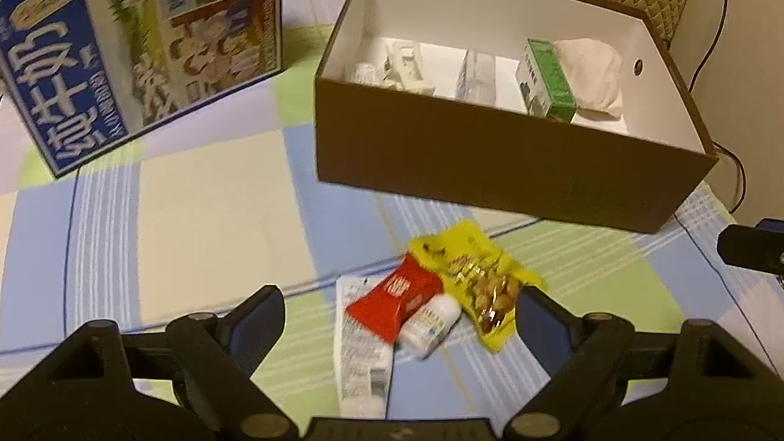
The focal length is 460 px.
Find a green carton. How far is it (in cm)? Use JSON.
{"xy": [549, 80], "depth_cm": 45.8}
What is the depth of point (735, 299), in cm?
37.2
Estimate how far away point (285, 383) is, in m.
0.30
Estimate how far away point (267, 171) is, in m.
0.41
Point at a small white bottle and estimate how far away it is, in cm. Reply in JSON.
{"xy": [430, 323], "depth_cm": 31.5}
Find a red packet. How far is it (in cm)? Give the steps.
Position in the image: (394, 300)
Edges: (365, 329), (424, 268)
Size in pixels = √((424 − 365)² + (329 − 268)²) = 85 px
Actual size ≈ 6.2 cm
Distance = focal length × actual size ÷ size in pixels = 460 × 6.2 ÷ 85 = 33.6 cm
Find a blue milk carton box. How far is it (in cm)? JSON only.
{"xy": [134, 12], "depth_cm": 32.3}
